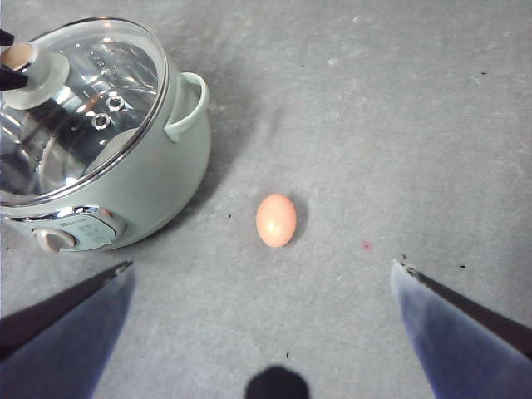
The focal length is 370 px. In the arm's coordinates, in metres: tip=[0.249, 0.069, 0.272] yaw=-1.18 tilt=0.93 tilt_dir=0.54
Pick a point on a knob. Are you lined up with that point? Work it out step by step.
Knob: pixel (52, 240)
Where the gripper would land, going straight down: (327, 376)
Offset right in the picture: about -0.247 m
Offset up in the picture: about 0.112 m
Picture right, in the arm's axes = (cos(yaw), sin(yaw)) = (cos(-1.18), sin(-1.18)) = (0.381, -0.925)
Picture up, in the arm's axes = (-sin(yaw), cos(yaw)) = (0.925, 0.381)
Move = offset right * picture right + offset up * picture up = -0.247 * (0.381, -0.925) + 0.112 * (0.925, 0.381) = (0.009, 0.271) m
New position = tip + move = (0.249, 0.069) + (0.009, 0.271) = (0.258, 0.340) m
Length of the move = sqrt(0.009^2 + 0.271^2) = 0.271 m
Lined up (within 0.02 m)? 0.271 >= 0.02, so no
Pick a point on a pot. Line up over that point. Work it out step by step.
Pot: pixel (105, 141)
Where the gripper would land, going straight down: (327, 376)
Offset right in the picture: about -0.259 m
Offset up in the picture: about 0.271 m
Picture right, in the arm's axes = (cos(yaw), sin(yaw)) = (cos(-1.18), sin(-1.18)) = (0.381, -0.925)
Picture up, in the arm's axes = (-sin(yaw), cos(yaw)) = (0.925, 0.381)
Move = offset right * picture right + offset up * picture up = -0.259 * (0.381, -0.925) + 0.271 * (0.925, 0.381) = (0.152, 0.343) m
New position = tip + move = (0.249, 0.069) + (0.152, 0.343) = (0.401, 0.412) m
Length of the move = sqrt(0.152^2 + 0.343^2) = 0.375 m
Lined up to begin with (within 0.02 m)? 0.375 >= 0.02, so no
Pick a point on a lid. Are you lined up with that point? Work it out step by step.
Lid: pixel (87, 103)
Where the gripper would land, going straight down: (327, 376)
Offset right in the picture: about -0.258 m
Offset up in the picture: about 0.291 m
Picture right, in the arm's axes = (cos(yaw), sin(yaw)) = (cos(-1.18), sin(-1.18)) = (0.381, -0.925)
Picture up, in the arm's axes = (-sin(yaw), cos(yaw)) = (0.925, 0.381)
Move = offset right * picture right + offset up * picture up = -0.258 * (0.381, -0.925) + 0.291 * (0.925, 0.381) = (0.171, 0.350) m
New position = tip + move = (0.249, 0.069) + (0.171, 0.350) = (0.420, 0.419) m
Length of the move = sqrt(0.171^2 + 0.350^2) = 0.390 m
Lined up (within 0.02 m)? 0.390 >= 0.02, so no
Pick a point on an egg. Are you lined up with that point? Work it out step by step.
Egg: pixel (276, 211)
Where the gripper would land, going straight down: (327, 376)
Offset right in the picture: about -0.039 m
Offset up in the picture: about 0.149 m
Picture right, in the arm's axes = (cos(yaw), sin(yaw)) = (cos(-1.18), sin(-1.18)) = (0.381, -0.925)
Picture up, in the arm's axes = (-sin(yaw), cos(yaw)) = (0.925, 0.381)
Move = offset right * picture right + offset up * picture up = -0.039 * (0.381, -0.925) + 0.149 * (0.925, 0.381) = (0.123, 0.093) m
New position = tip + move = (0.249, 0.069) + (0.123, 0.093) = (0.372, 0.162) m
Length of the move = sqrt(0.123^2 + 0.093^2) = 0.154 m
Lined up (within 0.02 m)? 0.154 >= 0.02, so no
